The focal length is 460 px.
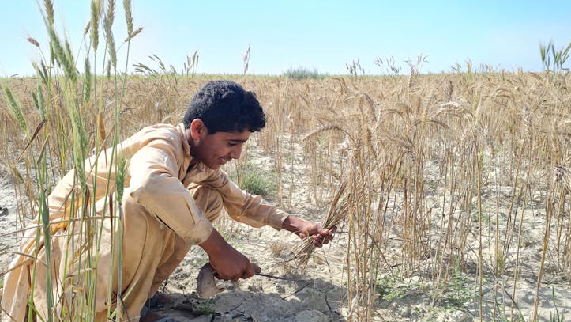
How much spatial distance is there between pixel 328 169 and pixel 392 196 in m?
1.85

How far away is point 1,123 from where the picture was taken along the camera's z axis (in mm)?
4683

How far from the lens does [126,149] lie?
1.72 meters

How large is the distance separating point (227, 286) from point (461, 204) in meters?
1.28

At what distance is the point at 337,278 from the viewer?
8.26 feet

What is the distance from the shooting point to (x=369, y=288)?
184 cm

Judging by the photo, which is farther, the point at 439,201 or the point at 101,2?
the point at 439,201

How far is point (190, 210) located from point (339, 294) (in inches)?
42.1

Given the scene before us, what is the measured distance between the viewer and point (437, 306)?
2164mm

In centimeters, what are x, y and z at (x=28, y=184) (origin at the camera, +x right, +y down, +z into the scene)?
(-133, 12, 236)

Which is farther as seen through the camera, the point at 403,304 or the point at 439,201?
the point at 439,201

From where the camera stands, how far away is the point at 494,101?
134 inches

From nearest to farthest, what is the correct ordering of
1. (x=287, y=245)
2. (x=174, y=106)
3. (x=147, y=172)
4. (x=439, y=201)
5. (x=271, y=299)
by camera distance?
(x=147, y=172)
(x=271, y=299)
(x=287, y=245)
(x=439, y=201)
(x=174, y=106)

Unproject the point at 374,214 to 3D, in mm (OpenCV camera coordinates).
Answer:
(428, 254, 2197)

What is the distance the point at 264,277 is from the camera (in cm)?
254

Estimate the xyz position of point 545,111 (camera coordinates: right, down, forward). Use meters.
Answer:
(1.58, -0.30, 2.79)

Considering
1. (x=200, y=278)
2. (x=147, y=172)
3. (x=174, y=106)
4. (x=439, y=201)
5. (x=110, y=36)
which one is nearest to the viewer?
(x=110, y=36)

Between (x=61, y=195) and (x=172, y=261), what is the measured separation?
22.3 inches

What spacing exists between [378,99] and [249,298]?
2.30 m

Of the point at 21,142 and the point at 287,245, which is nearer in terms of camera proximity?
the point at 287,245

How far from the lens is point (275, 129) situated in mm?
4858

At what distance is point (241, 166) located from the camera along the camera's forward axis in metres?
3.95

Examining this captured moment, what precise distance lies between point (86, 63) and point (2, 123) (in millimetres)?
4346
